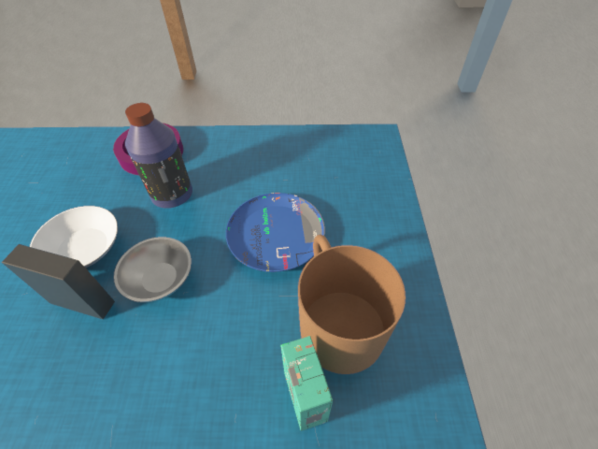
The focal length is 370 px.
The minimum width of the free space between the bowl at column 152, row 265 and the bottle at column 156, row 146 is 2.9 inches.
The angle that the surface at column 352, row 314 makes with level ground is 0 degrees.
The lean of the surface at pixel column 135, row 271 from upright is 51 degrees.
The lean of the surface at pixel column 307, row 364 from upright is 90 degrees.
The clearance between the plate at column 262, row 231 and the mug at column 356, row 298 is 0.7 inches.
